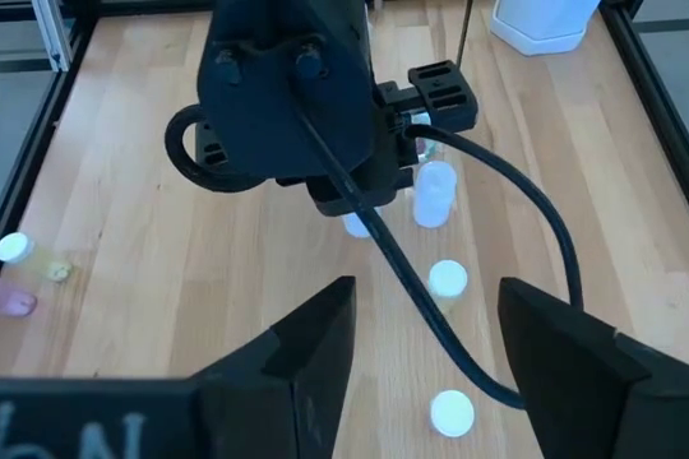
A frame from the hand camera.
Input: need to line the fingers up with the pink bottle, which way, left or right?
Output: From what I can see, left.
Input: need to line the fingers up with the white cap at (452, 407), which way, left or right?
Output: From what I can see, right.
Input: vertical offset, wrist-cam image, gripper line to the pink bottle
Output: That's 138 millimetres down, gripper frame.
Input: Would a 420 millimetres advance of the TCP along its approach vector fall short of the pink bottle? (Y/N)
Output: N
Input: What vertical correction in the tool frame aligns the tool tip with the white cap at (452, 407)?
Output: The gripper should go 136 millimetres down.
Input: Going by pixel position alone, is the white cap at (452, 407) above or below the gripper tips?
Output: In the picture, the white cap at (452, 407) is below the gripper tips.
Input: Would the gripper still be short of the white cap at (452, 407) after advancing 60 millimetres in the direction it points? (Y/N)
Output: Y
